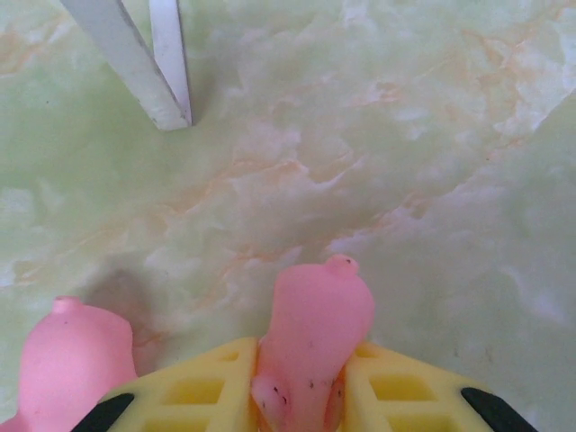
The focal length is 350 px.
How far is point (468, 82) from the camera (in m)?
0.146
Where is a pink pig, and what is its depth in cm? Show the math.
Pixel: (322, 306)
Edges: (268, 333), (350, 355)
Apparent span = √((350 - 268)² + (355 - 333)²) = 85 px
Real span ≈ 1.8 cm
Depth = focal length × real span / apparent span = 350 × 1.8 / 85 = 7.4 cm
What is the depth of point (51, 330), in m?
0.099
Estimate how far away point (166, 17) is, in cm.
14.9
